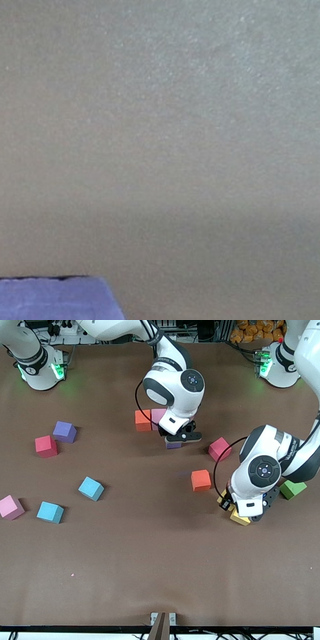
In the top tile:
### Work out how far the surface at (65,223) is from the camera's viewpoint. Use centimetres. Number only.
18.8

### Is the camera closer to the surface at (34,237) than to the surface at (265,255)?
Yes

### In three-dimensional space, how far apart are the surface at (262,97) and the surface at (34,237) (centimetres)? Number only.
9.9

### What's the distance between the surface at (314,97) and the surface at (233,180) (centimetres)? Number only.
4.3

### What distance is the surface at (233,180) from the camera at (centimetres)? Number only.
20.6

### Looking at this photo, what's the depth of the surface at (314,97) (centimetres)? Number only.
21.3

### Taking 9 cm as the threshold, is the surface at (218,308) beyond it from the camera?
Yes

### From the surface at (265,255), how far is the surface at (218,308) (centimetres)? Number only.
2.8

